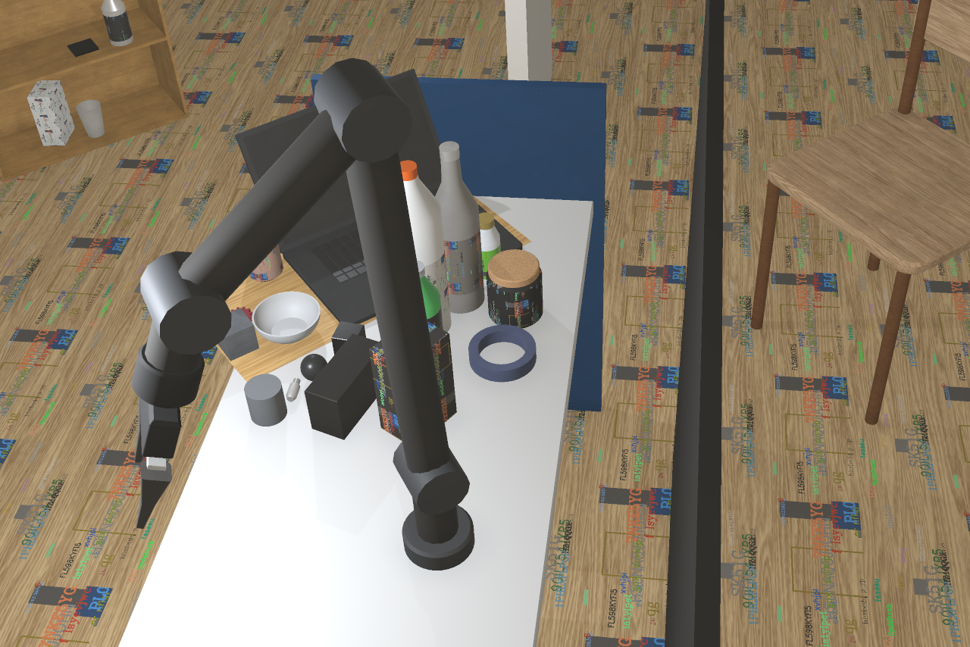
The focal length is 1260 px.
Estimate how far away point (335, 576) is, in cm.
168.2
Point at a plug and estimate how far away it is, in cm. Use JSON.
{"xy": [293, 390], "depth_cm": 192.8}
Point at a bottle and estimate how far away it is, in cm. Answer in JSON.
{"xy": [460, 234], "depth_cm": 195.6}
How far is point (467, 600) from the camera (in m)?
1.643
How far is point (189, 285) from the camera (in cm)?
124.7
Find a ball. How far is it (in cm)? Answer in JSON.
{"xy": [312, 366], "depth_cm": 193.4}
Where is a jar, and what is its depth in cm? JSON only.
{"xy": [514, 289], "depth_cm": 196.9}
